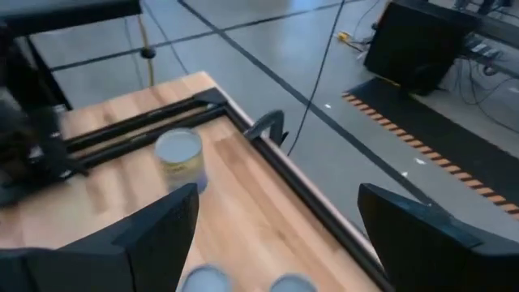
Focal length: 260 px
**Question:** Still short of the can after the jaws advance 5 in straight ahead?
(a) Yes (b) No
**Answer:** (a) Yes

**Question:** Quick one: lateral offset from the jaws to the can?
(a) right: 4.9 in (b) left: 4.9 in
**Answer:** (b) left: 4.9 in

